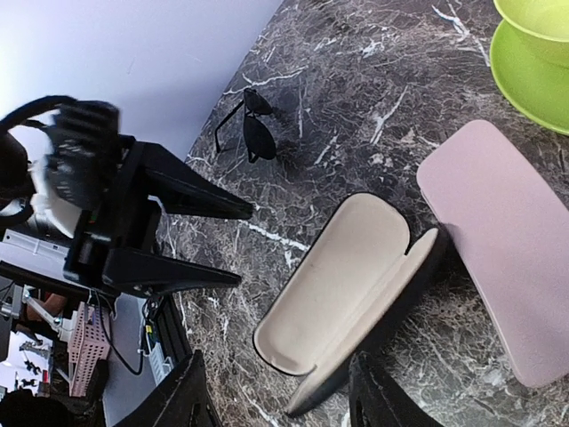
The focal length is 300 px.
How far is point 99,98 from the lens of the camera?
56.6cm

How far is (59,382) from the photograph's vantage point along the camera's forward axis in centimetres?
251.7

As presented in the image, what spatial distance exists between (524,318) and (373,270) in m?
0.11

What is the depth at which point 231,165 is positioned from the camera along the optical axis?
1.564 feet

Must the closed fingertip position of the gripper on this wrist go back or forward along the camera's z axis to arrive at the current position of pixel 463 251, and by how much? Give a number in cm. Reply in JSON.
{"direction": "forward", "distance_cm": 6.0}

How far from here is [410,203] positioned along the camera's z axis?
22.5 cm

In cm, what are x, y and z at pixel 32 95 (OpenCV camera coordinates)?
(-53.8, -26.2, 48.9)

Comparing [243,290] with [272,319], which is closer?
[272,319]

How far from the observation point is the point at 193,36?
60.6 centimetres

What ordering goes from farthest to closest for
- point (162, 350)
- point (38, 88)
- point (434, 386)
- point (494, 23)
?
point (38, 88)
point (162, 350)
point (494, 23)
point (434, 386)

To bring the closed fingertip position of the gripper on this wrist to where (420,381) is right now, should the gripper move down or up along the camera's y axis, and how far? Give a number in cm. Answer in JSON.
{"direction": "down", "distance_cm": 6.0}

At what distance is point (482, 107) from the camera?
19.4 cm

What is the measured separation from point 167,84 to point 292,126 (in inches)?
16.01

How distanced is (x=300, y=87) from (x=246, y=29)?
1.256 ft

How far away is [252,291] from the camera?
333mm

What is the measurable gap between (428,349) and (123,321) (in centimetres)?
71.3

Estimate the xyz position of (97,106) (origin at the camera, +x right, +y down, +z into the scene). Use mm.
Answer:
(-70, -42, 101)

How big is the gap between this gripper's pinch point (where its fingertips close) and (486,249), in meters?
0.13

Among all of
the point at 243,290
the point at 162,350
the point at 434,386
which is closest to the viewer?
the point at 434,386

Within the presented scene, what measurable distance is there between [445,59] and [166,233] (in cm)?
57.0

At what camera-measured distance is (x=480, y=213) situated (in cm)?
15.1

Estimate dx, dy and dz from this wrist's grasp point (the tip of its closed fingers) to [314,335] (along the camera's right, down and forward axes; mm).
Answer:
(29, 43, 130)

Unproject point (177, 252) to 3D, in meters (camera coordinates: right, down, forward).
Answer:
(-0.179, 0.069, 0.530)

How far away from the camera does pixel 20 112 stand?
0.09 meters

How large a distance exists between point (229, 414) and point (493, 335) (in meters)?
0.28

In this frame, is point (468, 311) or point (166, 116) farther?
point (166, 116)

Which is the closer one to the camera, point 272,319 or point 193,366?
point 193,366
